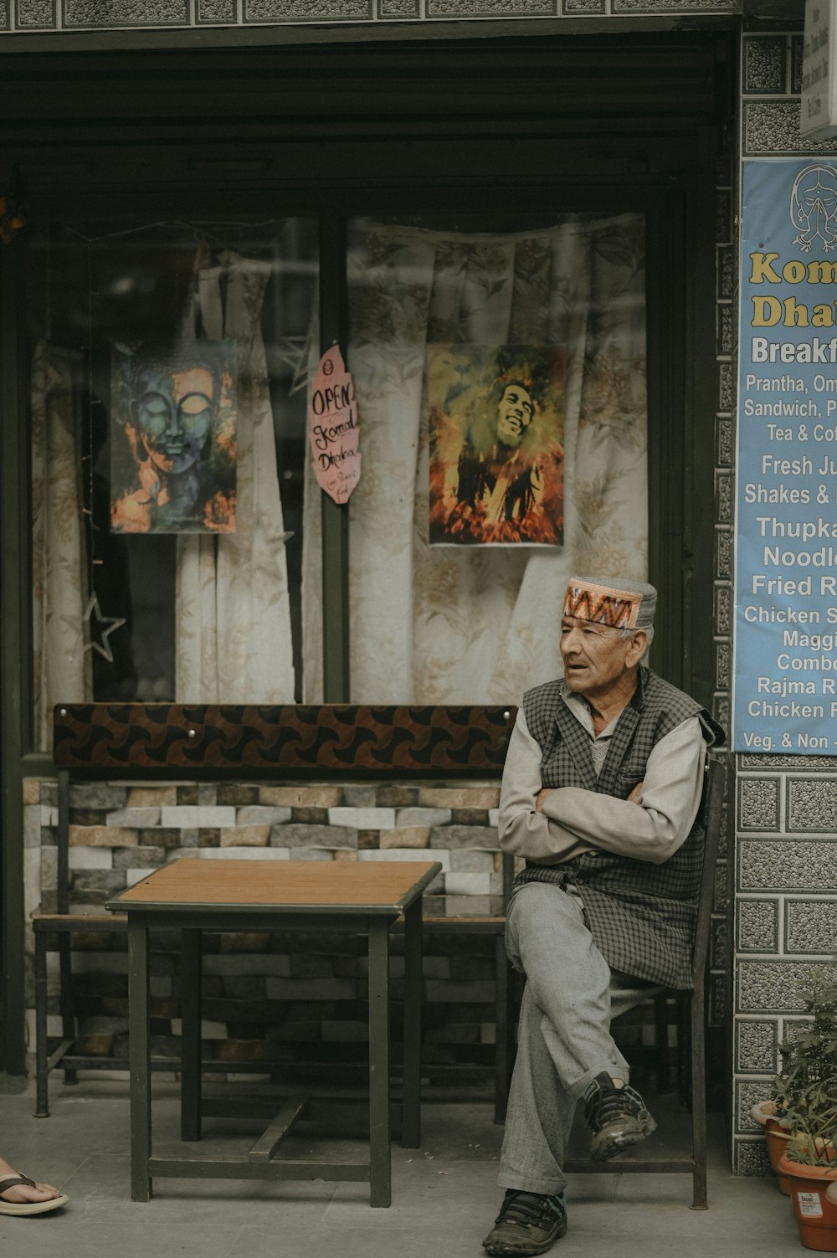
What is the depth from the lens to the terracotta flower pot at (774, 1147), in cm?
471.5
